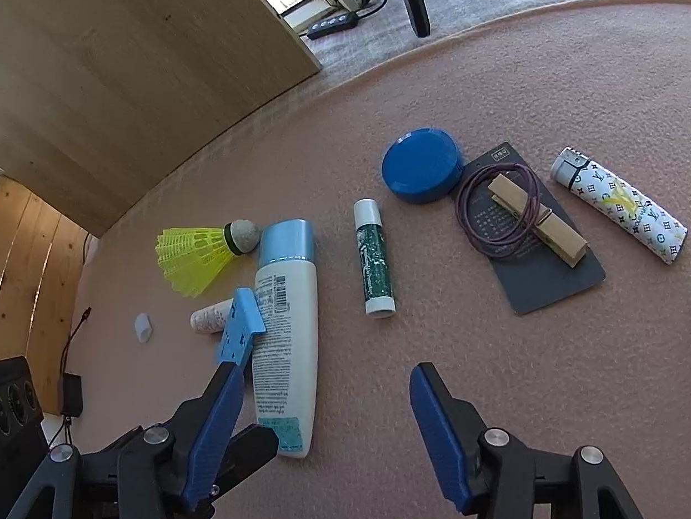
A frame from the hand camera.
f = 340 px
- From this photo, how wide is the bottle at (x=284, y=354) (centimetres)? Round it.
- 4 cm
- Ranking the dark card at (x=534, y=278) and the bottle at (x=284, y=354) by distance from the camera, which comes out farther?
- the bottle
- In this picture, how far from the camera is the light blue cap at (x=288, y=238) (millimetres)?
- 213 mm
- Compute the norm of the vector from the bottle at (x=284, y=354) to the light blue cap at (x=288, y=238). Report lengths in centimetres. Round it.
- 7 cm
